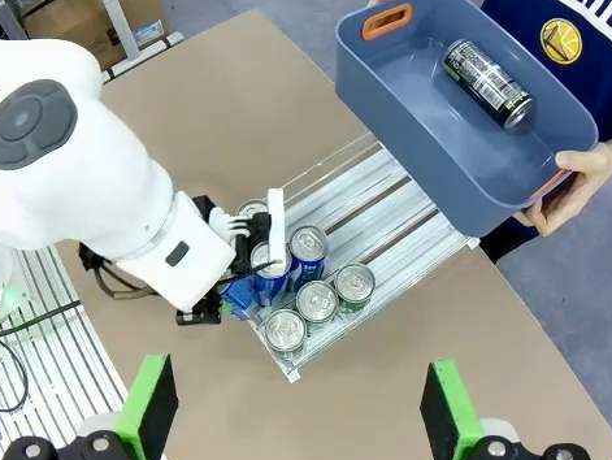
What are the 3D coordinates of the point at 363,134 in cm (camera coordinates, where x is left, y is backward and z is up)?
(-10.3, -82.8, 17.2)

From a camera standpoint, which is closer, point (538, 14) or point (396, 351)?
point (538, 14)

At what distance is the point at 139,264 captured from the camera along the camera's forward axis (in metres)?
0.348

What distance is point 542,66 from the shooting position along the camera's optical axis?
46.3cm

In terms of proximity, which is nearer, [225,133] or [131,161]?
[131,161]

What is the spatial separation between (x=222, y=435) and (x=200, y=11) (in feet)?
6.888

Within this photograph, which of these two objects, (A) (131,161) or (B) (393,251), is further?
(B) (393,251)

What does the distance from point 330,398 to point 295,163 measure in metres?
0.394

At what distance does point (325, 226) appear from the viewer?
0.754 metres

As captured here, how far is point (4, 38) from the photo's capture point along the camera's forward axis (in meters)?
1.824

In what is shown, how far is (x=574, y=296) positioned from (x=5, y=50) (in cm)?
193.7

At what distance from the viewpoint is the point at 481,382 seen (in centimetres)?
66.3

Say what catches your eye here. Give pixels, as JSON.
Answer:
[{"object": "blue-grey bin", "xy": [396, 98]}]

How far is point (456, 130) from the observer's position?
55.1 cm

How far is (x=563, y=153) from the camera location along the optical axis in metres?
0.423

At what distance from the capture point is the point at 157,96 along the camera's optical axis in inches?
33.93

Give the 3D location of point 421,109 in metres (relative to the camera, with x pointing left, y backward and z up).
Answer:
(-0.145, -0.564, 0.151)

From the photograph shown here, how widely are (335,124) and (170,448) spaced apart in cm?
61.3
